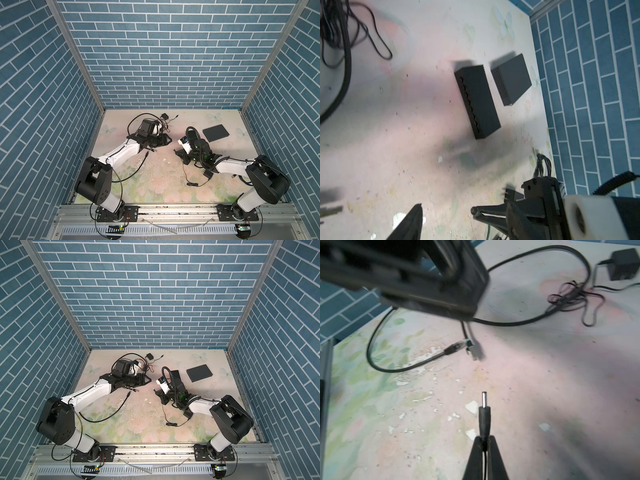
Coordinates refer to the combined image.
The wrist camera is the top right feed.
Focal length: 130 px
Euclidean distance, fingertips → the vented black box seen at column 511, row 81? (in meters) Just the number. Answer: 0.357
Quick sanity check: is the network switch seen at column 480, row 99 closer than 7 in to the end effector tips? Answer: No
